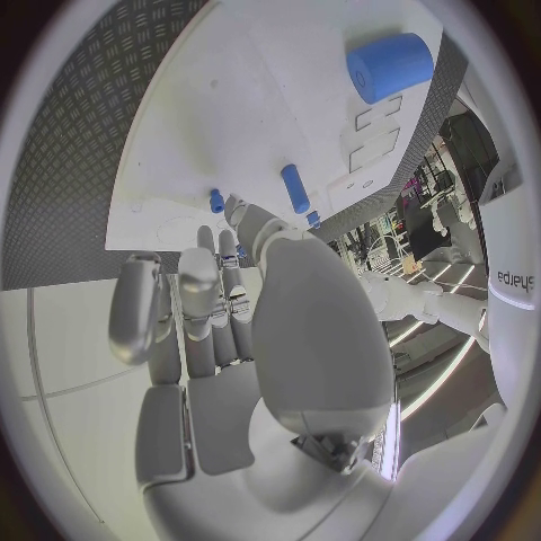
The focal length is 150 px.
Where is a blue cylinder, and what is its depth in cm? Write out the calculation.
Position in the image: (292, 179)
Opposite edges: (287, 166), (304, 212)
Size in the image = √((304 - 287)² + (212 - 166)²) = 49 px
Real size ≈ 4.2 cm
Distance = focal length · real size / size in the image = 150 · 4.2 / 49 = 12.9 cm
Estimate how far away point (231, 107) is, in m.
0.08
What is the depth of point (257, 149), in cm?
11.9
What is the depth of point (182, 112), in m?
0.07
